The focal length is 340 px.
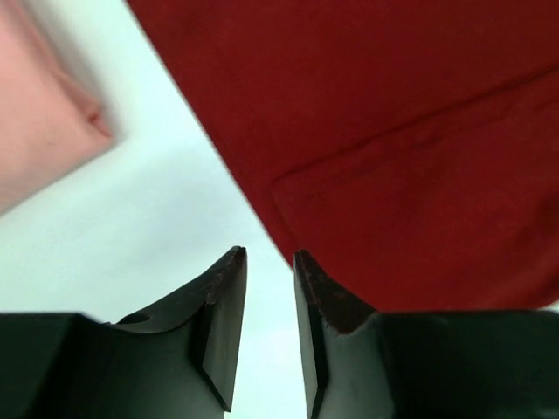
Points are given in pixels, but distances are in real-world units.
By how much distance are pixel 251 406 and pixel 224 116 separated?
231mm

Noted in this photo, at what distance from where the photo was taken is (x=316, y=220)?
206 mm

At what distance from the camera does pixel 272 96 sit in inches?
7.46

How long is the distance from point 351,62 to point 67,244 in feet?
0.78

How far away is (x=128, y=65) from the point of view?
0.20m

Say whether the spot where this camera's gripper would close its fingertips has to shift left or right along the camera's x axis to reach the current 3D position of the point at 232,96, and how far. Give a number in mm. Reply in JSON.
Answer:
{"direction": "left", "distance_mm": 22}

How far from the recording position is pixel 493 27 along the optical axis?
159 mm

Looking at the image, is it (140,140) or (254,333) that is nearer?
(140,140)

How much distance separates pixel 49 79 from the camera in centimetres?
18.0

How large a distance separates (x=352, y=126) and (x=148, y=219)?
0.491 feet

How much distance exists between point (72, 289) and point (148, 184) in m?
0.12

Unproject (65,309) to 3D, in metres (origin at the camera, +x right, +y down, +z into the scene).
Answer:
(-0.180, 0.079, 0.280)

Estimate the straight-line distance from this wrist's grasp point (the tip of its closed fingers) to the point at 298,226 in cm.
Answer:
6.2

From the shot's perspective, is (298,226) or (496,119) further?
(298,226)

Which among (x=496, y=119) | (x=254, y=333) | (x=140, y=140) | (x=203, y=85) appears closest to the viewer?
(x=496, y=119)

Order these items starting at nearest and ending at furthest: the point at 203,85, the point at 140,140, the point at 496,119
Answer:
the point at 496,119
the point at 203,85
the point at 140,140

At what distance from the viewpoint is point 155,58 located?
0.643 feet

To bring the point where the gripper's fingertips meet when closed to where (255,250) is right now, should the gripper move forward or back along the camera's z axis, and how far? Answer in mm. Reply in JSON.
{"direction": "forward", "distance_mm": 79}

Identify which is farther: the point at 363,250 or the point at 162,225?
the point at 162,225

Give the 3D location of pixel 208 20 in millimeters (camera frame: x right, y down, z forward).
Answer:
(-40, -104, 182)

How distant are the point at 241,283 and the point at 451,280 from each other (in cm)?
13.6

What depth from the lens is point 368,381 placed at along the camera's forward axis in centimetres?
3.6

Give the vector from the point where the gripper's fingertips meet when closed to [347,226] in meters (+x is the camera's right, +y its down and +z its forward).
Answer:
(0.045, -0.009, 0.054)

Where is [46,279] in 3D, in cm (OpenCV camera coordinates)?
(-19.0, 5.3, 27.2)

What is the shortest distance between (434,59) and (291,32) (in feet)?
0.24

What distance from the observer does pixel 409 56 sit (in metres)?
0.17

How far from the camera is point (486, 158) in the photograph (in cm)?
17.5
